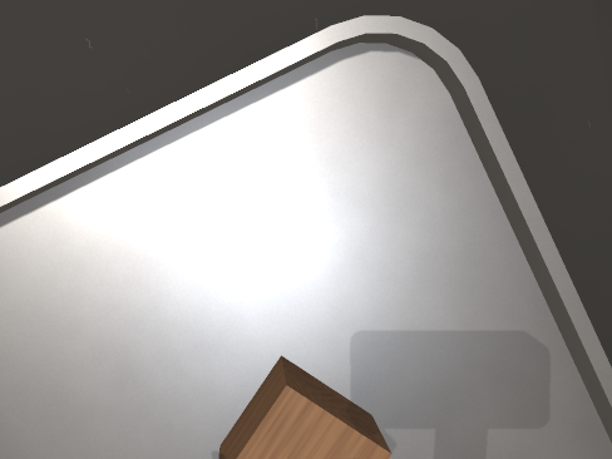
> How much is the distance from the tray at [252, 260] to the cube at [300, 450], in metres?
about 0.070 m
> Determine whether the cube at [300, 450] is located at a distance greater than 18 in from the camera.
no
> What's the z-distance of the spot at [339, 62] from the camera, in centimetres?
about 27.0 cm
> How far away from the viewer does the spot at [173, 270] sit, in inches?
about 10.7 in
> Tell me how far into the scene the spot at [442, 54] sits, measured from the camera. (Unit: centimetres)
about 25.4 cm
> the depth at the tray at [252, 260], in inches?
about 10.7 in
